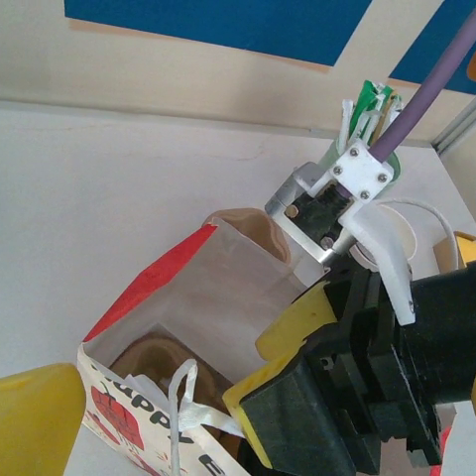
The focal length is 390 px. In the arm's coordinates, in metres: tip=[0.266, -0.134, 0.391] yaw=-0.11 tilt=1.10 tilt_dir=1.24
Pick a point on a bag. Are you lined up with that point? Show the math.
Bag: at (216, 290)
Spot straight below the gripper: (173, 450)
Error right in the picture ≈ 0.029 m
Error up in the picture ≈ 0.124 m
Picture right, in the arm's axes = (cos(yaw), sin(yaw)) = (cos(-0.11), sin(-0.11)) = (0.994, -0.110)
Picture up, in the arm's axes = (-sin(yaw), cos(yaw)) = (0.110, 0.994)
Move = error right × picture right + error up × picture up = 0.029 × (0.994, -0.110) + 0.124 × (0.110, 0.994) = (0.042, 0.120) m
Goal = tip + move = (0.266, -0.134) + (0.042, 0.120) = (0.308, -0.014) m
Length of the move = √(0.042² + 0.120²) = 0.127 m
Lined up (within 0.02 m)? 0.127 ≥ 0.02, so no
